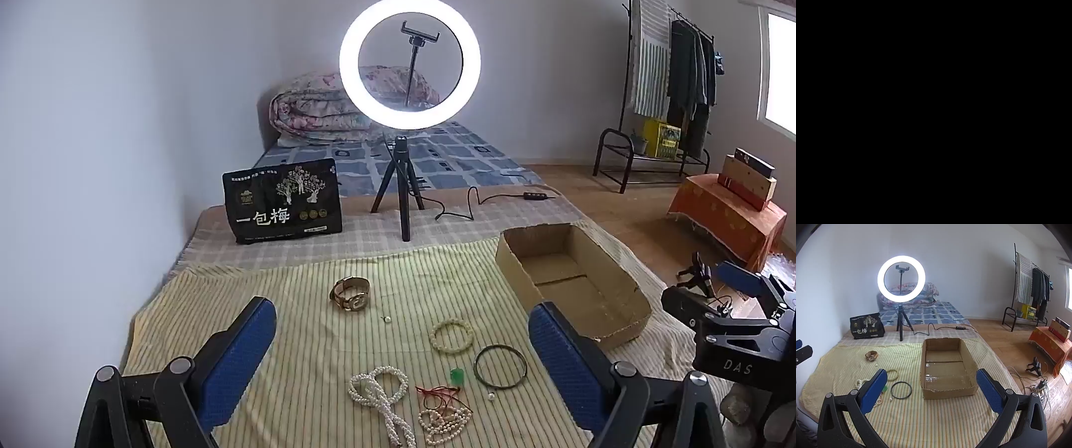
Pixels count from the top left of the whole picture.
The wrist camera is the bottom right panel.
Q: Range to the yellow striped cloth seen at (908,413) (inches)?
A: 9.3 in
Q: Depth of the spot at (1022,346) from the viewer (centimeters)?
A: 108.2 cm
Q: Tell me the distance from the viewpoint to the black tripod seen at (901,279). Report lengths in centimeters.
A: 47.4 cm
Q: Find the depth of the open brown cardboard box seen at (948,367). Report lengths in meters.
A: 0.396 m
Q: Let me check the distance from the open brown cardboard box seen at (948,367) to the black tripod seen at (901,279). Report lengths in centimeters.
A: 47.8 cm
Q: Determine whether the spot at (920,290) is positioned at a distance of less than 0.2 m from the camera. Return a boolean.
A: false
